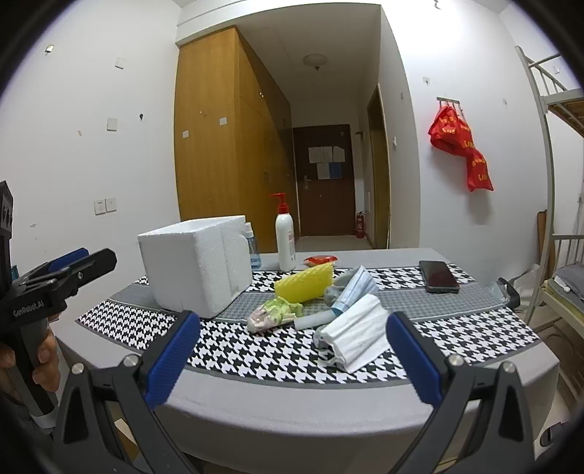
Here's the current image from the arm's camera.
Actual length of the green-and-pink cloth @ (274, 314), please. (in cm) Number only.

9

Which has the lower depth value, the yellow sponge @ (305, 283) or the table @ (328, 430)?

table

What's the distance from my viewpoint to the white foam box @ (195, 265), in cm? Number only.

34

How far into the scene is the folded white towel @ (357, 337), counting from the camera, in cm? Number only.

26

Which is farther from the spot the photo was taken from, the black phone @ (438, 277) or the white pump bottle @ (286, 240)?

white pump bottle

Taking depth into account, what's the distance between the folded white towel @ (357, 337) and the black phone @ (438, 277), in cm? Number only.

29

